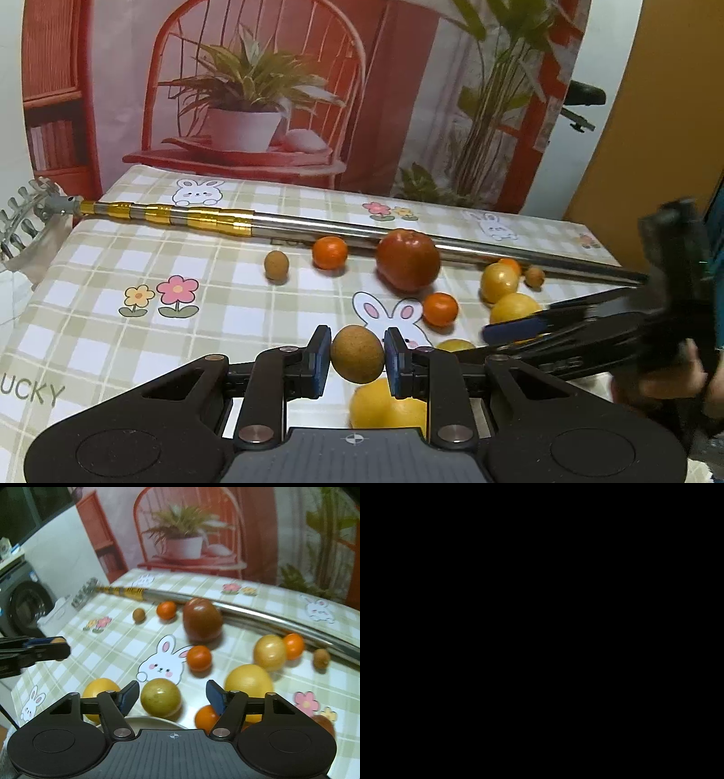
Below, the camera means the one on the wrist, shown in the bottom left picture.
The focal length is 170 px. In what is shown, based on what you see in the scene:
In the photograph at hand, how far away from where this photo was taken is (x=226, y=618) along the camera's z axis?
0.867 feet

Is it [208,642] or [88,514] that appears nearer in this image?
[208,642]

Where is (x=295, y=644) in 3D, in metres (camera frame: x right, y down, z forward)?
(0.156, 0.000, 0.175)

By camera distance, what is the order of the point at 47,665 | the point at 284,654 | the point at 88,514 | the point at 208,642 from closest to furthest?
the point at 284,654 < the point at 208,642 < the point at 47,665 < the point at 88,514

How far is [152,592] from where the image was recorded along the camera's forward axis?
1.131 ft

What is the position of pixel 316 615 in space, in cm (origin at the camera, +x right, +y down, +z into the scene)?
(27.0, -5.5, 22.7)

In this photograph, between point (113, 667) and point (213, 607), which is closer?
point (213, 607)

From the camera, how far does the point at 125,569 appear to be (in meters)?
0.733

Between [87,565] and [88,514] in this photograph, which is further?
[87,565]

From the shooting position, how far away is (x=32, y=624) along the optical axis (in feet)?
3.133

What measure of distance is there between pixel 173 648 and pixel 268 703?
0.193 m

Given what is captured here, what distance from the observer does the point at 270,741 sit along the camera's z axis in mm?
46

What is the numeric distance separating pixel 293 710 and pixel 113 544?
2.710 feet

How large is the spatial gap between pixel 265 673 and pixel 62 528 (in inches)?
56.62

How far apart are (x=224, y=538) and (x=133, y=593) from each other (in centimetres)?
34.6

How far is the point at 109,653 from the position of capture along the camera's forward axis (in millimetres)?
287

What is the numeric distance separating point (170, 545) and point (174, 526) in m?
0.083

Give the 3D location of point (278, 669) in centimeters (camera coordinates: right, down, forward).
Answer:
(12.7, 3.0, 17.4)

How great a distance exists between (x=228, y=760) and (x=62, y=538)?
145.6cm

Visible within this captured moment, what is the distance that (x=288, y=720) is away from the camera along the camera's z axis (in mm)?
56

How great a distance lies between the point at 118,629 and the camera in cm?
32.9

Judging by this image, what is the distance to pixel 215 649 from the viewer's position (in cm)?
23.9

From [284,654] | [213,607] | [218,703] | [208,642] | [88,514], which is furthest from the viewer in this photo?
[88,514]
